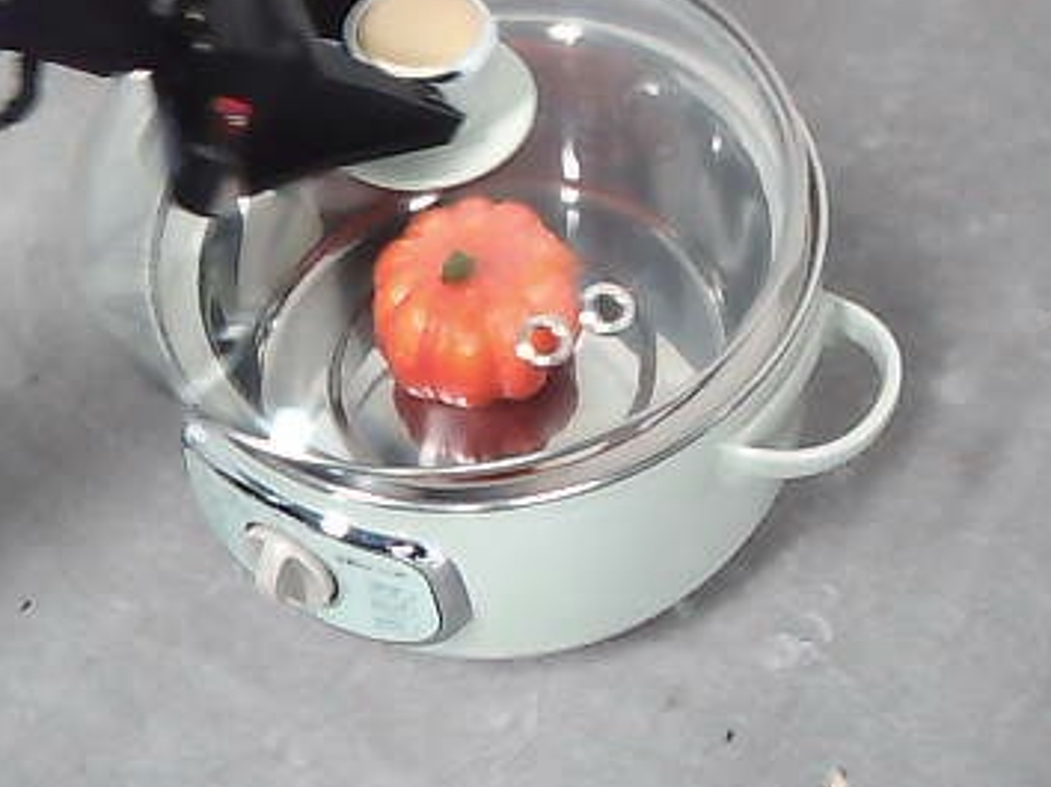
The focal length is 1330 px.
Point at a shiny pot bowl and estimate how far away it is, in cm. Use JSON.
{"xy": [512, 527], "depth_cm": 42.2}
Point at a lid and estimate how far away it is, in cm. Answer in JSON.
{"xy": [624, 227], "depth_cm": 54.6}
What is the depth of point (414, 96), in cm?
42.4
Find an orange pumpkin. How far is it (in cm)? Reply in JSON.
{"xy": [479, 265], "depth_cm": 47.8}
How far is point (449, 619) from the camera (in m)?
0.472
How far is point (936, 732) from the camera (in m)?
0.497
